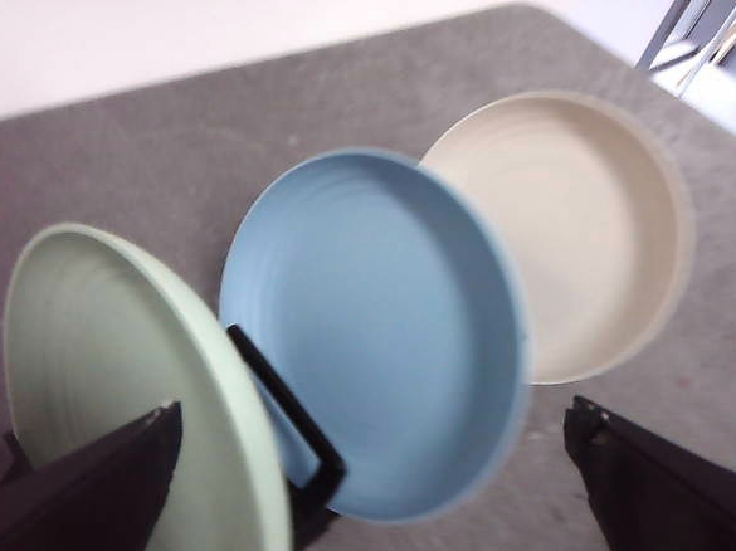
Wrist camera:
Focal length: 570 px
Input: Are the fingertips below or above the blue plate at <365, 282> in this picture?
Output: Below.
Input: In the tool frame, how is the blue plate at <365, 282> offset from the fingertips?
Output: Left: 0.3 in, then down: 1.5 in, then forward: 8.3 in.
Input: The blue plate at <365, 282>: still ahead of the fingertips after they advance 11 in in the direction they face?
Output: No.
